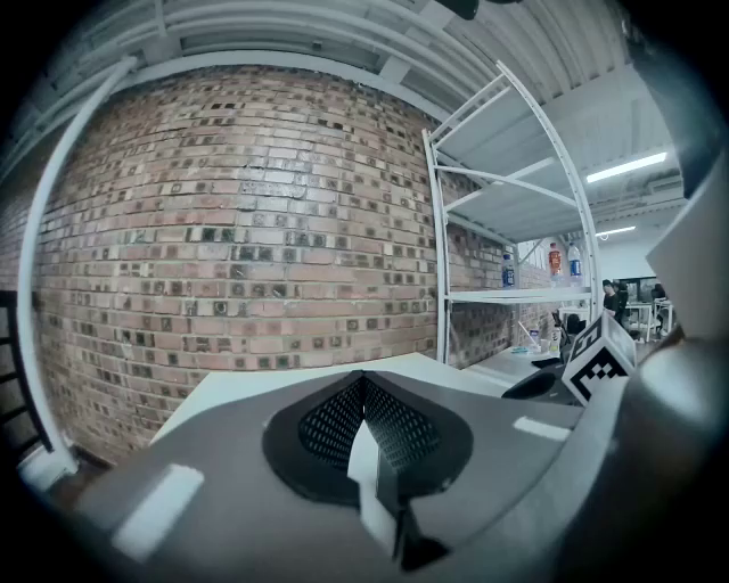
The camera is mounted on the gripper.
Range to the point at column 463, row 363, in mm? 865mm
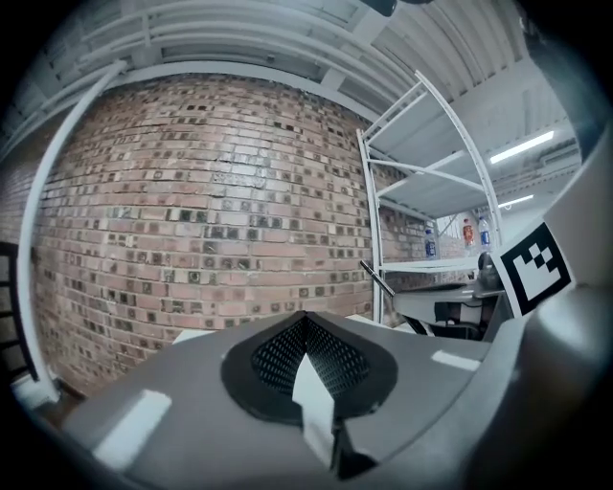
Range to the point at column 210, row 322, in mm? 454mm
